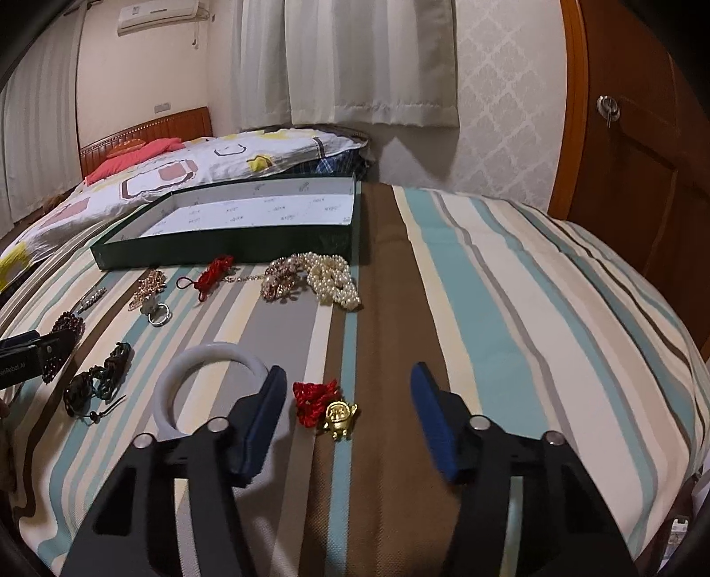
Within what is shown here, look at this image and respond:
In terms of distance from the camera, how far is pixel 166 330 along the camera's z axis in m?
0.168

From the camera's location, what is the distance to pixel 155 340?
15.9 centimetres

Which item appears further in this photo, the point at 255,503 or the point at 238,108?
the point at 238,108

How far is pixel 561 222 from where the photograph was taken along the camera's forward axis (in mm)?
382

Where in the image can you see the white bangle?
[209, 355]

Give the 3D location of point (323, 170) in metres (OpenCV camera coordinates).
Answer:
(-0.080, -0.464, 0.859)

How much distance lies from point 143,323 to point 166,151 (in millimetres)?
2265

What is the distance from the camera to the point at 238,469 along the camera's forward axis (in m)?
0.060

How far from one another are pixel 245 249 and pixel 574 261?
0.383 m

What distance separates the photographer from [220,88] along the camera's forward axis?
1.690 metres

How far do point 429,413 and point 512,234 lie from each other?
308 millimetres

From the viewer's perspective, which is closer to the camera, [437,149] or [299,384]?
[299,384]

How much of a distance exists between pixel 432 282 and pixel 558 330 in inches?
4.44

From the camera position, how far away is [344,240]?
22.0 centimetres

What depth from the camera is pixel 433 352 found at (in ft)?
0.502

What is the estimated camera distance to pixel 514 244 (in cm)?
27.4

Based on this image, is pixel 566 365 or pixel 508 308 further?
pixel 508 308

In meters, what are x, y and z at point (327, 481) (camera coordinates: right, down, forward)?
(-0.008, 0.075, 0.097)
